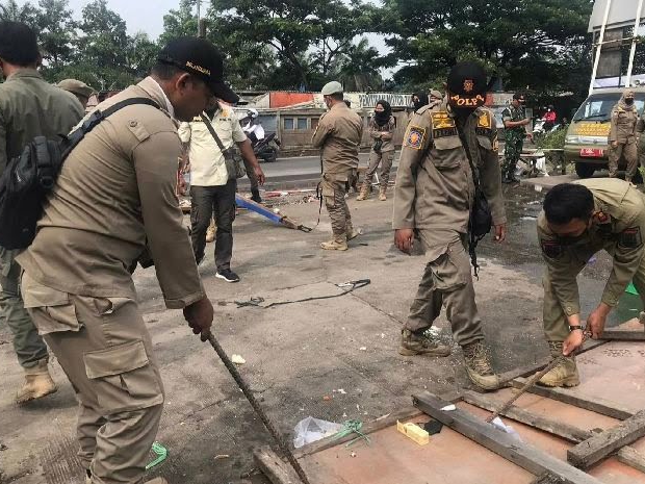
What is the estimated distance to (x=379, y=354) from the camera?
156 inches

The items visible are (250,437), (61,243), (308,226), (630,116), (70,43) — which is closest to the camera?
(61,243)

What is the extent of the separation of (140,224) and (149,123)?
371 mm

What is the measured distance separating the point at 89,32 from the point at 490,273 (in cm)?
4769

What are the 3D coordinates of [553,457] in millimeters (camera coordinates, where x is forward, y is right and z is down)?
(2429, 1016, 945)

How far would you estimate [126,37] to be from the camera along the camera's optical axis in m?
45.5

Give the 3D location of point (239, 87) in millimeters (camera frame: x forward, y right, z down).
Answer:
(35240, -5201, -9694)

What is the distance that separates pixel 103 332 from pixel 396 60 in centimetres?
3629

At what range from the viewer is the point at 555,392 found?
3.16m

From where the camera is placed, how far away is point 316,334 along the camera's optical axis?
4.31m

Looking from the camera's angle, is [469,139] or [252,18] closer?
[469,139]

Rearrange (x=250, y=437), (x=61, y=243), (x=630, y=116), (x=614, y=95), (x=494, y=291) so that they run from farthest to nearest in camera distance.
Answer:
(x=614, y=95) > (x=630, y=116) > (x=494, y=291) > (x=250, y=437) > (x=61, y=243)

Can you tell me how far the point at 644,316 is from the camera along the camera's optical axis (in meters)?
3.79

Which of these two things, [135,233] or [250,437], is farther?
[250,437]

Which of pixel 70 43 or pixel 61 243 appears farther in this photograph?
pixel 70 43

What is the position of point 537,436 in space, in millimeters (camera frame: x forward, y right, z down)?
(2785, 1081, 979)

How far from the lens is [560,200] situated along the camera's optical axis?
8.89 feet

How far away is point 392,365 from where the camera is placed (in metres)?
3.77

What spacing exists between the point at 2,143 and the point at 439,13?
35.8m

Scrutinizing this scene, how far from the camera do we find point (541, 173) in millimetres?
13541

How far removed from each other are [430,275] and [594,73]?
47.9 feet

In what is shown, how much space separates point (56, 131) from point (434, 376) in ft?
8.96

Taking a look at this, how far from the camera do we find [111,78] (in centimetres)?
3777
